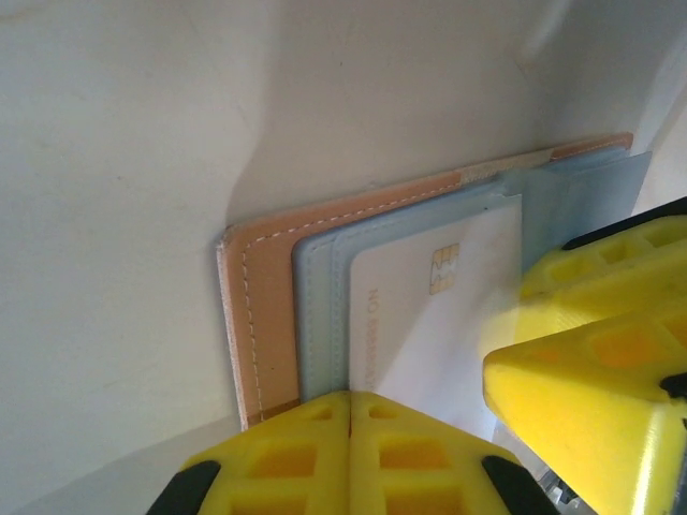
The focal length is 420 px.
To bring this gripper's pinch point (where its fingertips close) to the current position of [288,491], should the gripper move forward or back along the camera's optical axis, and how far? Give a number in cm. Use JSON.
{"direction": "back", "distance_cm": 3.5}

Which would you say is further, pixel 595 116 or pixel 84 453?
pixel 595 116

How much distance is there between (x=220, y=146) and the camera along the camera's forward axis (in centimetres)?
6.2

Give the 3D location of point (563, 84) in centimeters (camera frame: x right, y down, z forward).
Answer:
(6.1, -4.8, 11.7)

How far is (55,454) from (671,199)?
0.963ft

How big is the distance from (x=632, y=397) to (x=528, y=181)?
0.064 metres

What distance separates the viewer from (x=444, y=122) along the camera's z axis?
0.301 feet

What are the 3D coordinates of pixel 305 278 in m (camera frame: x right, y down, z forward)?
(-0.007, 0.004, 0.076)

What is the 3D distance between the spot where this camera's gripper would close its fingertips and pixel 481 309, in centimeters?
4.9

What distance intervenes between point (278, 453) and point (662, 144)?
0.709 feet

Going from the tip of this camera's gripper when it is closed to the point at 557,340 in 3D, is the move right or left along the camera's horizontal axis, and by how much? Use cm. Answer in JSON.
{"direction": "right", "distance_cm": 4.4}

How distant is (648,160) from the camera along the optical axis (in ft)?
0.556

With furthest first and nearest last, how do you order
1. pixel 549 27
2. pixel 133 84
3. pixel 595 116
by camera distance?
1. pixel 595 116
2. pixel 549 27
3. pixel 133 84

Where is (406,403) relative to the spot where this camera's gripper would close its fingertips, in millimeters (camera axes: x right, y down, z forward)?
(15, 4, 19)

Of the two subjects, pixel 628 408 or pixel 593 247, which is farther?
pixel 593 247

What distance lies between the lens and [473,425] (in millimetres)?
142

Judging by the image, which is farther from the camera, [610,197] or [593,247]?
[610,197]

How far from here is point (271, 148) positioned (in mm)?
68

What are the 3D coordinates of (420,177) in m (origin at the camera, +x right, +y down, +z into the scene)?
(0.017, -0.018, 0.093)

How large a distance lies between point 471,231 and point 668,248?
0.048 m

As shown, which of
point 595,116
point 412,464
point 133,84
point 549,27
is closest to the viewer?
point 133,84

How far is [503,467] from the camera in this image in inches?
2.39

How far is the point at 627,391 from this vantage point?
71 mm

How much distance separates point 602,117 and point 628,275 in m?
0.069

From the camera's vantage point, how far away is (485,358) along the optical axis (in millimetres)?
98

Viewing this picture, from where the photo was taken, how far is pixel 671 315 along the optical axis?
8.1cm

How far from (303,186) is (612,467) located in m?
0.076
